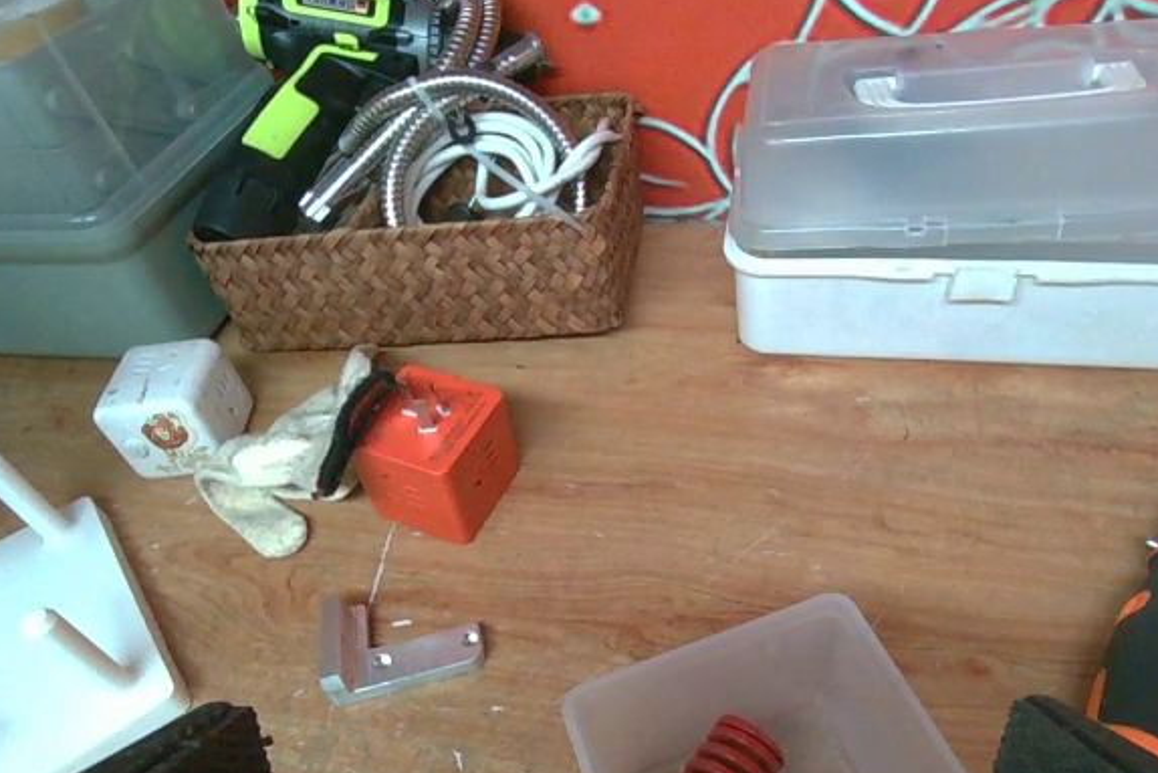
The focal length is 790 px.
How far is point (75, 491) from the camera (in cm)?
45.6
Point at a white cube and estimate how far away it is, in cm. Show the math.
Location: (170, 408)
Edge pixels: (113, 446), (229, 359)
Span in pixels = √((229 - 113)² + (446 - 359)²) = 145 px
Real span ≈ 7.7 cm
Distance from the camera = focal length · real span / span in pixels = 790 · 7.7 / 145 = 42.0 cm
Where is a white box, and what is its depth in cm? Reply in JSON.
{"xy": [993, 291], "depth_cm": 40.4}
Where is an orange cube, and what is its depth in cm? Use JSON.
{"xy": [438, 453], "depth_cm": 36.5}
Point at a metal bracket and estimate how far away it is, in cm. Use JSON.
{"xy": [398, 654], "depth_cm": 35.3}
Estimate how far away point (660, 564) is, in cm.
38.2
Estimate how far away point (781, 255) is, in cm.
41.8
